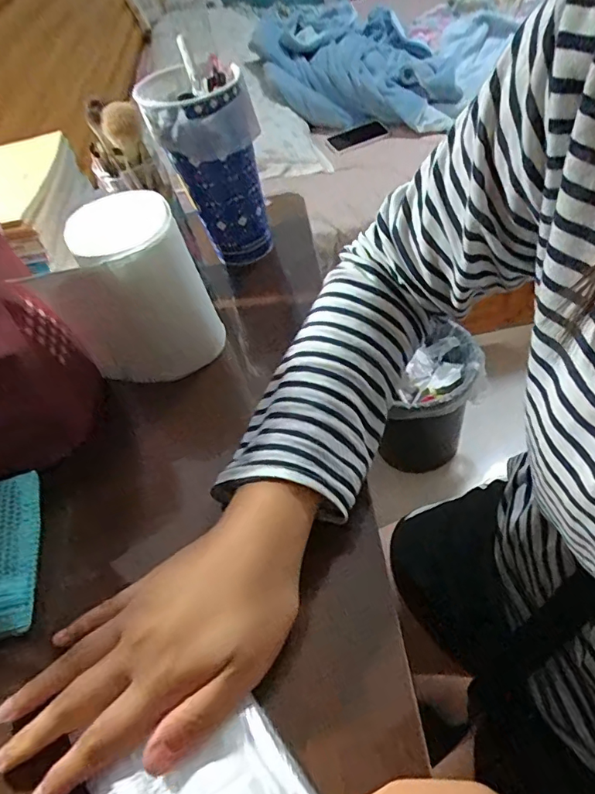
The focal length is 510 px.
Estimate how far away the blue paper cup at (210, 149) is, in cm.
47.7
